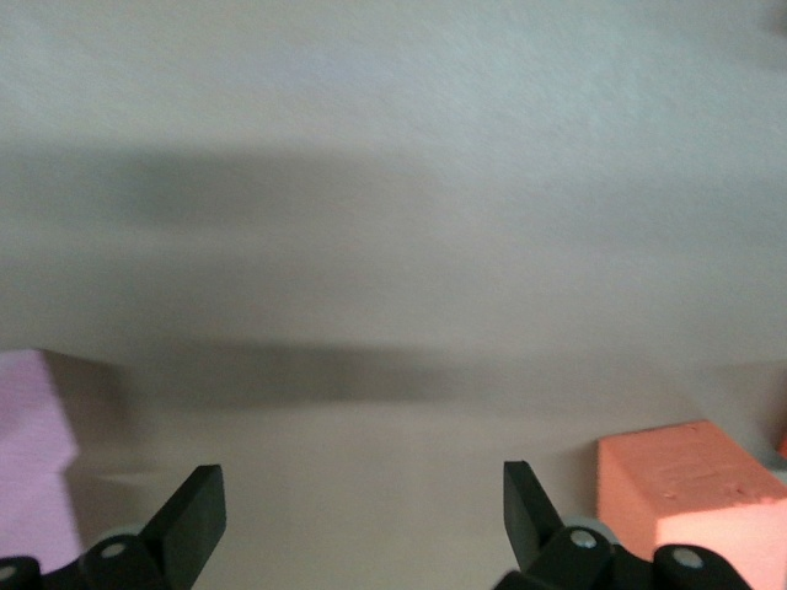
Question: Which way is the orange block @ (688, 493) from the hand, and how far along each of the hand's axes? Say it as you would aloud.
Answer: Right: fifteen centimetres; down: four centimetres; forward: five centimetres

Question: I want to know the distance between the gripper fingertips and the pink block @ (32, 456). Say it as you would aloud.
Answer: Fifteen centimetres

